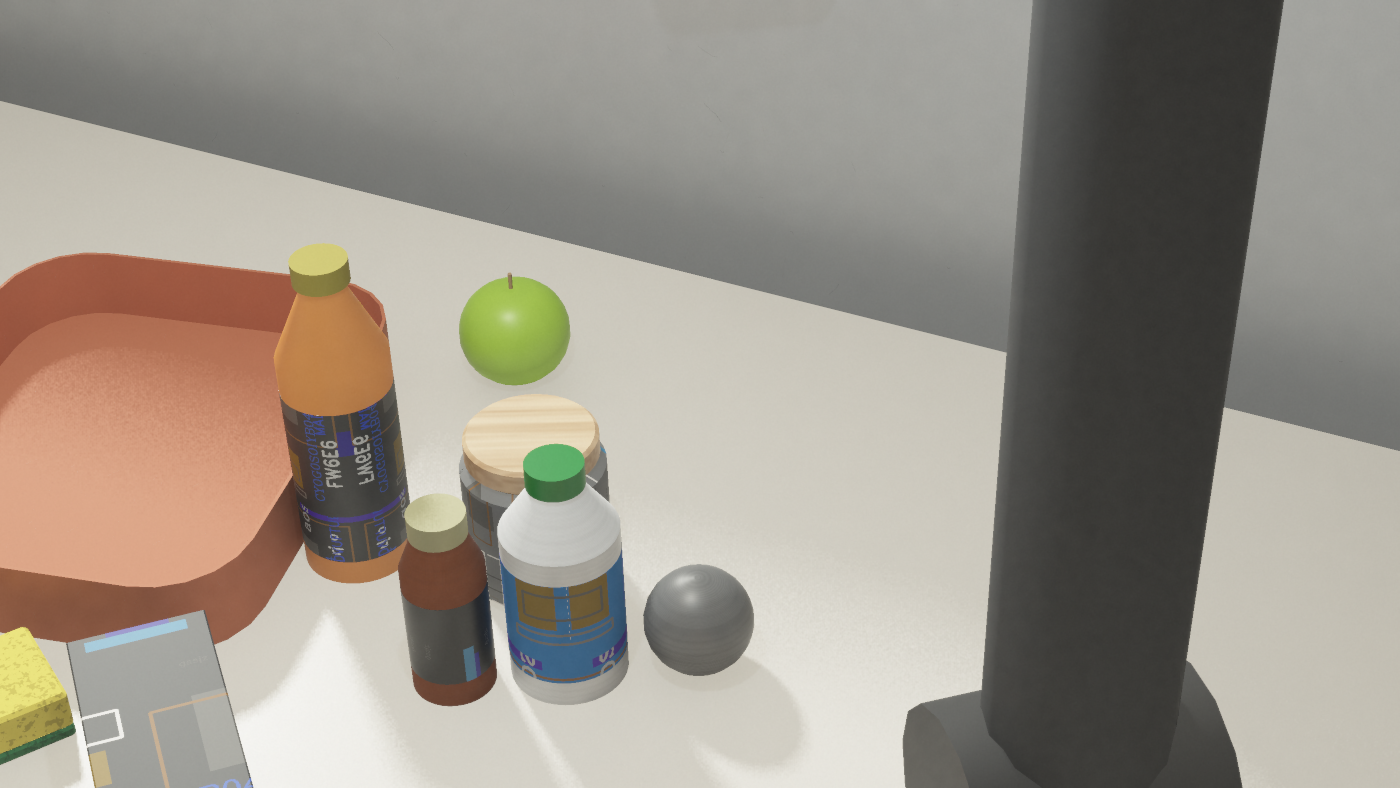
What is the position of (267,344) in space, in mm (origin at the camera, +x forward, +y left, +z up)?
(1440, 269, 31)

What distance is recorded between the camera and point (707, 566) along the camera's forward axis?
1.179 metres

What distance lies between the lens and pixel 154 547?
1283mm

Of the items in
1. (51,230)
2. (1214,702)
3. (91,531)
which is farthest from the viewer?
(51,230)

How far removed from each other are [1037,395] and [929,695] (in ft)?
1.261

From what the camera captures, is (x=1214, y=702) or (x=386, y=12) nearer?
(x=1214, y=702)

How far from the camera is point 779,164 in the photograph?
1.502m

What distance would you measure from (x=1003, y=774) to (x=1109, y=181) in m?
0.283

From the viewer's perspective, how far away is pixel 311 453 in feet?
3.966

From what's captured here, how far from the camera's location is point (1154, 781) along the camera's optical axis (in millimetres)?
936

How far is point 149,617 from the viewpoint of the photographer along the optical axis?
120.0 cm

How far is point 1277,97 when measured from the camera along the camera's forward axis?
1.315m

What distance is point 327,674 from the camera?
1200 millimetres

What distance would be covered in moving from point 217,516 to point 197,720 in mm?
241

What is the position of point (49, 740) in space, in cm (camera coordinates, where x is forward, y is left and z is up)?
(116.1, 32.6, -17.4)

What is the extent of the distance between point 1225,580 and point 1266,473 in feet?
0.327

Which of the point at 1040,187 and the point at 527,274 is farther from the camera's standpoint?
the point at 527,274
